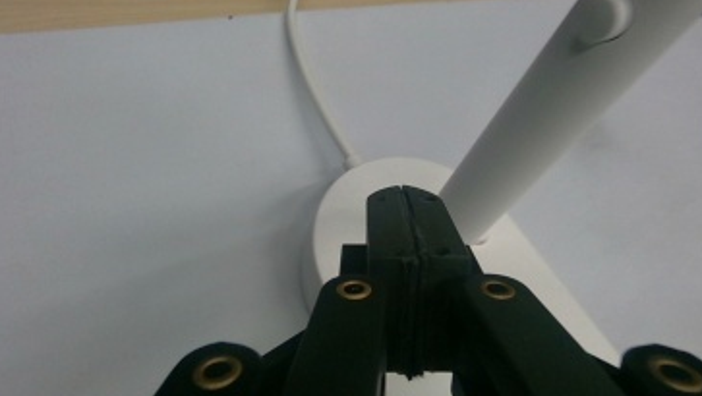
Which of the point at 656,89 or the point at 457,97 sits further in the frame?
the point at 656,89

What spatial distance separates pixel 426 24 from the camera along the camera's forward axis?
0.332 metres

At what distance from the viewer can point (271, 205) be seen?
7.99 inches

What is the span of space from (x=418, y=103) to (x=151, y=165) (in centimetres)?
16.5

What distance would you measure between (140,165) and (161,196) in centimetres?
2.0

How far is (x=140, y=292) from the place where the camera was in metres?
0.166

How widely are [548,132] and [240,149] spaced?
0.507ft

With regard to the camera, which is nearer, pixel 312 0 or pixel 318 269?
pixel 318 269

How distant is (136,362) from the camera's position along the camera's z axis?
0.500ft

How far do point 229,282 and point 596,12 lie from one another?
0.511 ft

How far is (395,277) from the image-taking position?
77 millimetres

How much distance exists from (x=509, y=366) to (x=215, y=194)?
0.552ft

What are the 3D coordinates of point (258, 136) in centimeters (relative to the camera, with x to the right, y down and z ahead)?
(-4.9, -3.3, 22.4)

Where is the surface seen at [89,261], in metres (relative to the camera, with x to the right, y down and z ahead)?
(-0.103, 0.025, 0.168)

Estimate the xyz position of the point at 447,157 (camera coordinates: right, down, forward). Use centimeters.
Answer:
(5.9, -2.5, 25.4)

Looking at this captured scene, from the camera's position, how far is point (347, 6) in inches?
12.75

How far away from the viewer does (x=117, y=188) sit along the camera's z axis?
0.617ft

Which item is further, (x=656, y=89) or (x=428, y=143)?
(x=656, y=89)

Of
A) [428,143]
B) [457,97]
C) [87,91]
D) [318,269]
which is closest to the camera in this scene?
[318,269]

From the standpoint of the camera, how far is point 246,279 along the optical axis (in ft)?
0.590

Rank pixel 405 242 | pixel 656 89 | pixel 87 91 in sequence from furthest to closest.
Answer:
pixel 656 89 → pixel 87 91 → pixel 405 242

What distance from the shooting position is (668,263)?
0.827 ft

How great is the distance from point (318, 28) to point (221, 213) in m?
0.165
